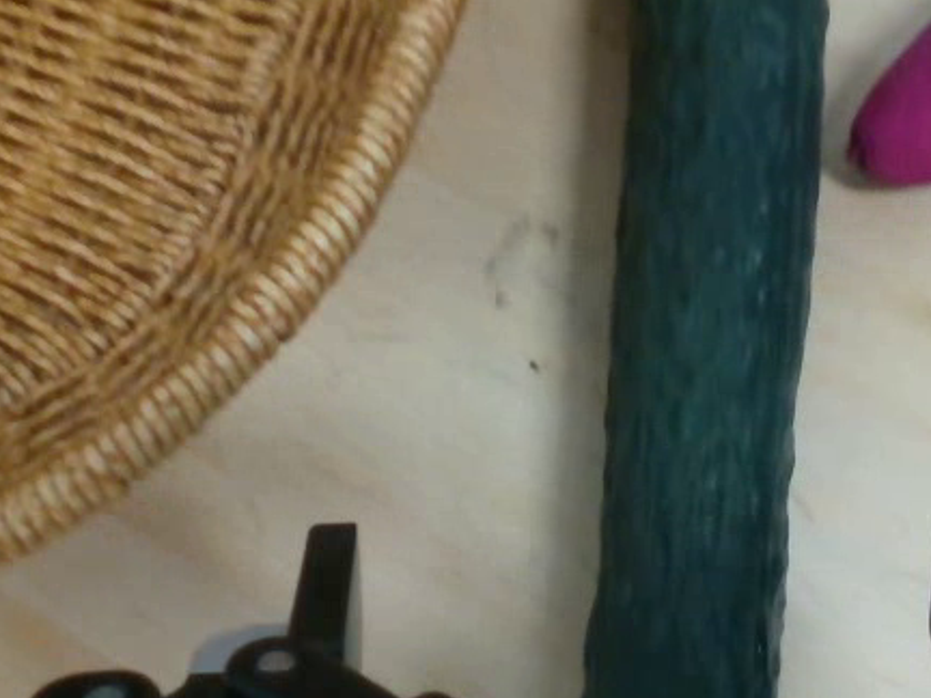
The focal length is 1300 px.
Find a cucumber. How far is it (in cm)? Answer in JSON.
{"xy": [731, 14], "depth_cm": 24.9}
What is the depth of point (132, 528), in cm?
26.7
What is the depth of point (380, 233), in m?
0.283
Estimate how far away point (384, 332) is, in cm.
27.7
